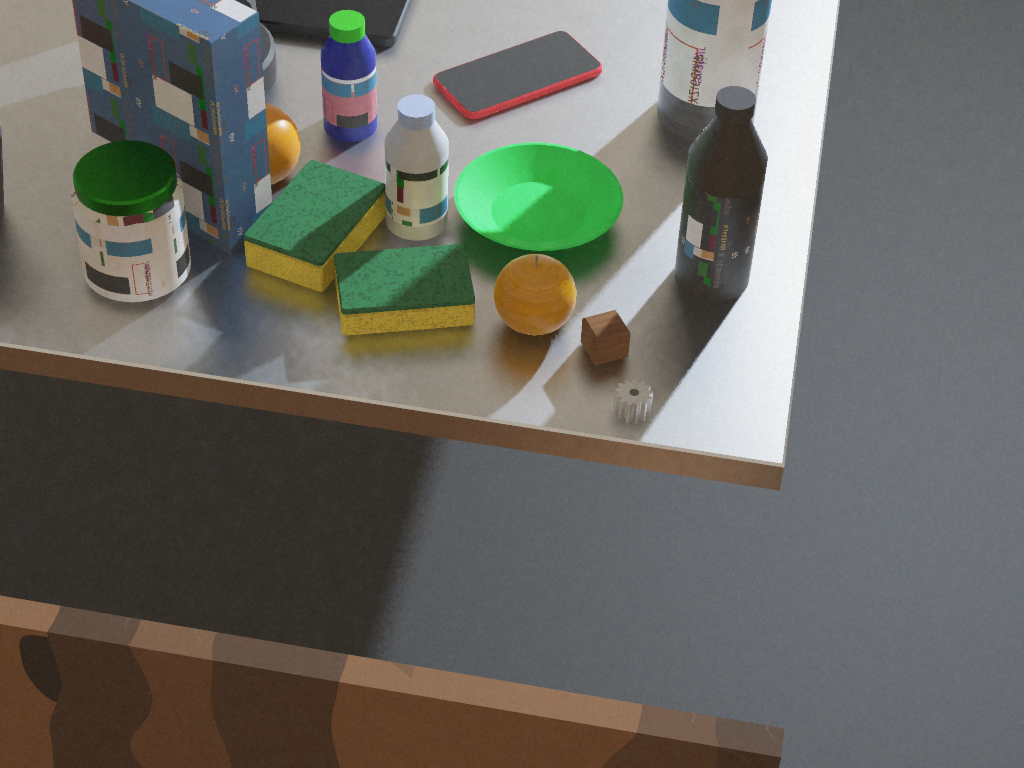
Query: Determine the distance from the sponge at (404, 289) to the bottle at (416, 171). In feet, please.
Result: Around 0.3 feet, point to point.
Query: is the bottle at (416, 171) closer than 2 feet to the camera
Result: nope
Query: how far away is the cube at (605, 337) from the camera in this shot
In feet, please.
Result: About 5.0 feet from the camera.
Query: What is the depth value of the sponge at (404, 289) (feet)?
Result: Its depth is about 5.1 feet.
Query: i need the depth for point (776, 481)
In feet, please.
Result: It's roughly 4.9 feet from the lens.
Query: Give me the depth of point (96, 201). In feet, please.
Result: Looks like 4.9 feet.
